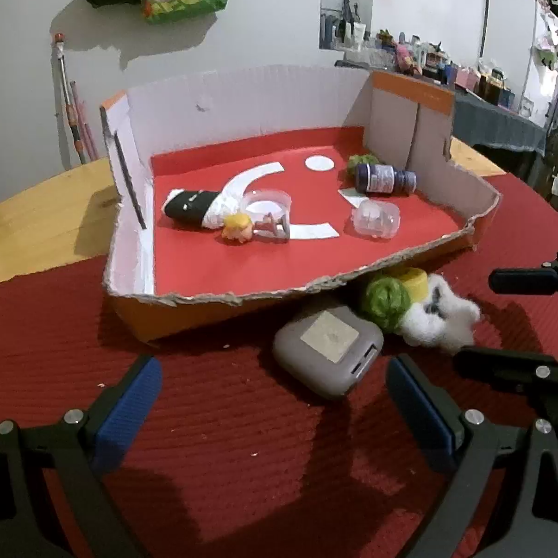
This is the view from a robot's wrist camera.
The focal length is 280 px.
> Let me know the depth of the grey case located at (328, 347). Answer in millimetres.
About 135 mm.
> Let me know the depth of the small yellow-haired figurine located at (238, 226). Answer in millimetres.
About 200 mm.
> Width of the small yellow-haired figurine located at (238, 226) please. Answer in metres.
About 0.021 m.
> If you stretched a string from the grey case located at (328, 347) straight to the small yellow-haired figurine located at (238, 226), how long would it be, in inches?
About 4.3 in.
